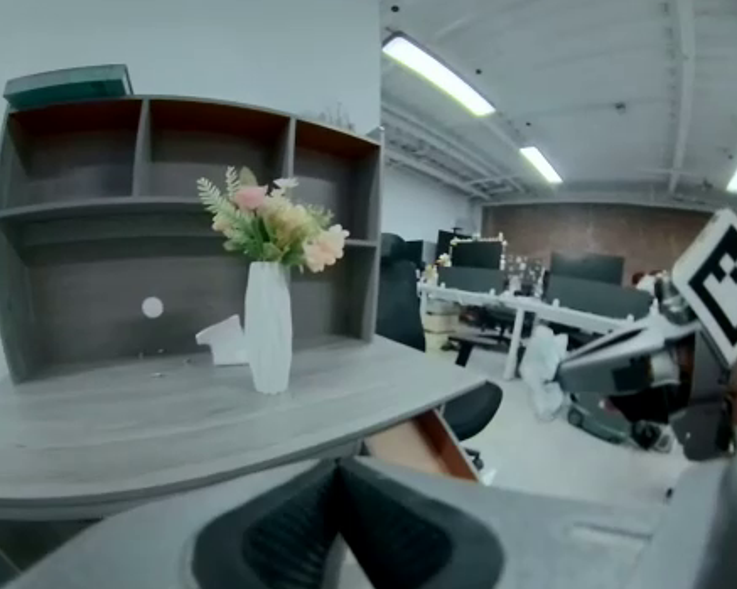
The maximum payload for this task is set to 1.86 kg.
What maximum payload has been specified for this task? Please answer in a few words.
1.86 kg
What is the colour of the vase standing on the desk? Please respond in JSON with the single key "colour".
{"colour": "white"}
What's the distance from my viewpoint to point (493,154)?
367.2 cm.
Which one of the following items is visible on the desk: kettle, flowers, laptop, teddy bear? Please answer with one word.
Flowers
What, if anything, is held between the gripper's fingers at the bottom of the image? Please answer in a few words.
Nothing is being held.
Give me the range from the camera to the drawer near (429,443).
48.4 cm.
